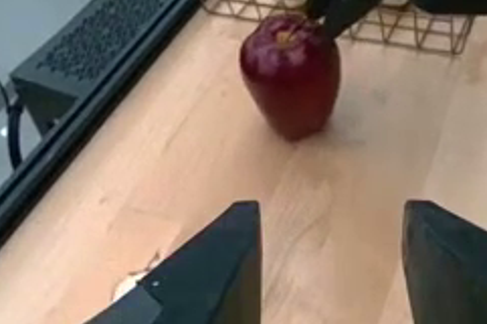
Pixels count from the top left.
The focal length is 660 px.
Input: What's the distance to the apple seen at (289, 59) from the camera position? Report lengths in centimeters. A rough figure will do.
Output: ~44 cm
Input: How wide should I open the fingers to get around the apple seen at (289, 59)? Report lengths in centimeters. A rough figure will do.
Output: ~7 cm
